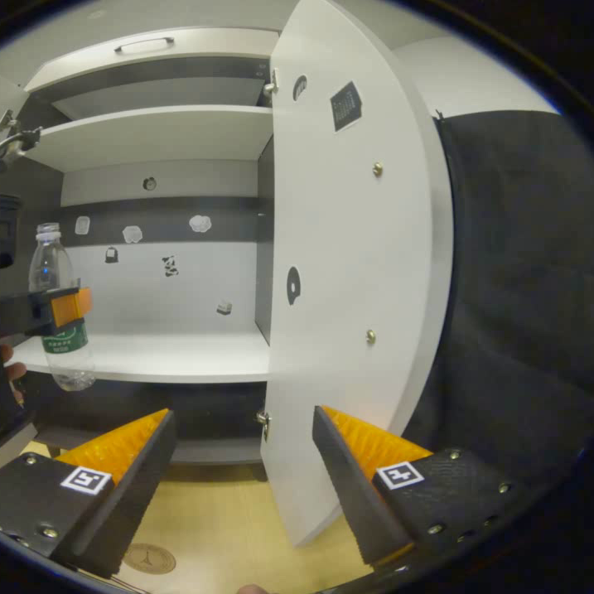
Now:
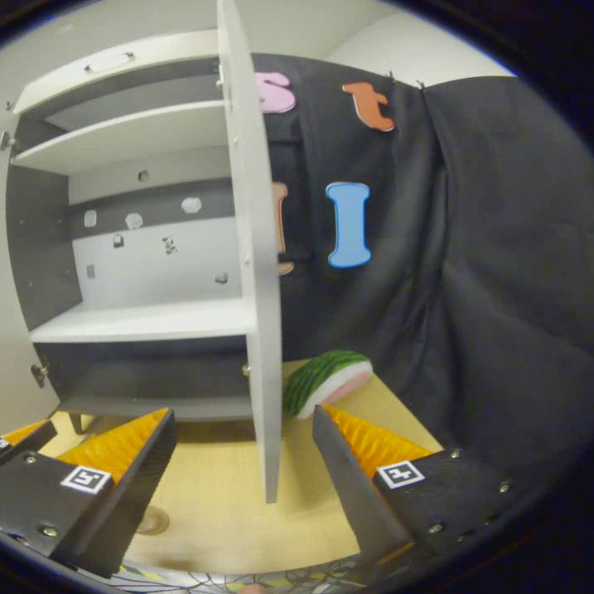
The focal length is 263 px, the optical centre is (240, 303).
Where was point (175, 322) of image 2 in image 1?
[179, 364]
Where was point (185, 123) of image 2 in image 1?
[212, 129]
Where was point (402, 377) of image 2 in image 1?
hidden
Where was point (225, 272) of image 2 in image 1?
[229, 302]
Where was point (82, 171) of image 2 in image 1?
[81, 168]
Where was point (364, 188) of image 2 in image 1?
hidden
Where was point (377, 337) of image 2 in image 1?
hidden
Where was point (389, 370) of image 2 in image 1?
hidden
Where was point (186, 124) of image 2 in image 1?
[213, 131]
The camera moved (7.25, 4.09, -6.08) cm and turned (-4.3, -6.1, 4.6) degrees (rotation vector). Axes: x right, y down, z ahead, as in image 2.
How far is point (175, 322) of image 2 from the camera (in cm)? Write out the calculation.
Match in image 1: (179, 364)
Lens distortion: too large to triangulate
Estimated depth ≈ 45.0 cm
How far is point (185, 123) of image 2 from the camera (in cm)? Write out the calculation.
Match in image 1: (212, 129)
Lens distortion: too large to triangulate
Estimated depth ≈ 41.7 cm
